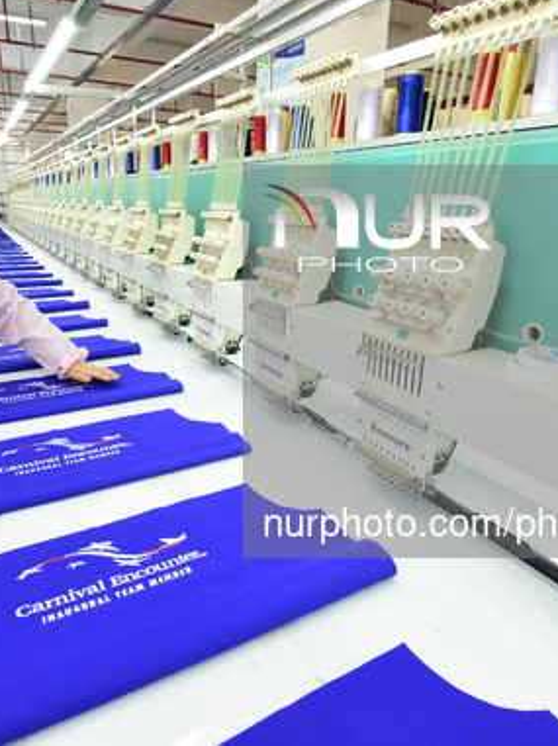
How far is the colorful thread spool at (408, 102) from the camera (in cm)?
151.4
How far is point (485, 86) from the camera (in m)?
1.268
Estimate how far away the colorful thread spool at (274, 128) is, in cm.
220.7
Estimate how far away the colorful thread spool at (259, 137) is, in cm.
233.0
